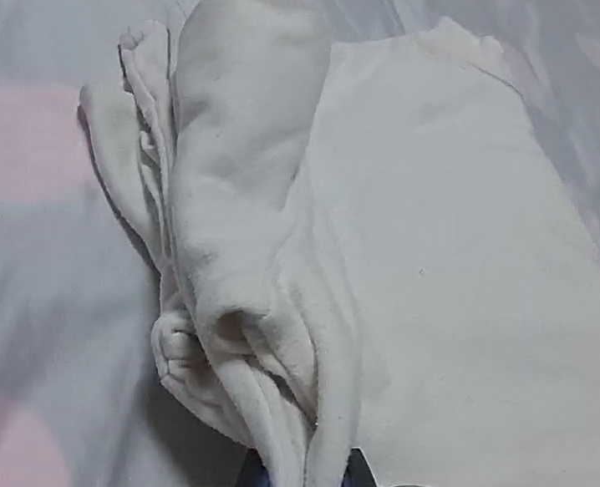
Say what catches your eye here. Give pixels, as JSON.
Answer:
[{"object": "white garment", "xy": [414, 226]}]

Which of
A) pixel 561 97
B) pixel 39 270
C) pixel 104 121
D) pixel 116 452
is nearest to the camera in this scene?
pixel 116 452

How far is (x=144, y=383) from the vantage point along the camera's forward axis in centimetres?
20.9

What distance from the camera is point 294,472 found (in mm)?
131

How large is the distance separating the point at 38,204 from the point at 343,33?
226 mm

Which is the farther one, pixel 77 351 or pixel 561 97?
pixel 561 97

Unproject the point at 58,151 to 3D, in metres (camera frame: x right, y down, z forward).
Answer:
(-0.102, -0.041, 0.248)

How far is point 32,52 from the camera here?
0.895ft

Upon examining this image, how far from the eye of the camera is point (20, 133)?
0.246 meters

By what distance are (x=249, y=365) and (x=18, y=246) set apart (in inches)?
4.83

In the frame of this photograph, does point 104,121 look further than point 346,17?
No

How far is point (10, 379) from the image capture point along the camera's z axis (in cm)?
19.1

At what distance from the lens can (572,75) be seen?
0.501m

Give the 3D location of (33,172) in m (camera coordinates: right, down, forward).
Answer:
(-0.109, -0.031, 0.238)

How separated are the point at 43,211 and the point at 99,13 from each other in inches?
5.20

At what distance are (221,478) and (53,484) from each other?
5.8cm

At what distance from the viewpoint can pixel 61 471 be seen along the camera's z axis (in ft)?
0.597

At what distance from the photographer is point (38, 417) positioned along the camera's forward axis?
189 mm
